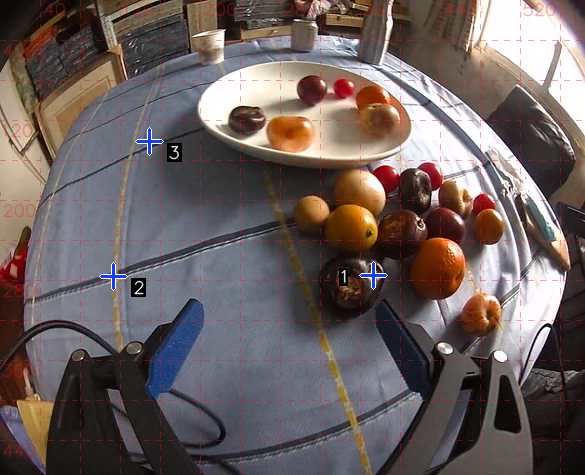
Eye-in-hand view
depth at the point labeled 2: 6.0 in
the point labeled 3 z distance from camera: 9.2 in
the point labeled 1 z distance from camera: 5.6 in
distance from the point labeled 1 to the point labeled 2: 8.4 in
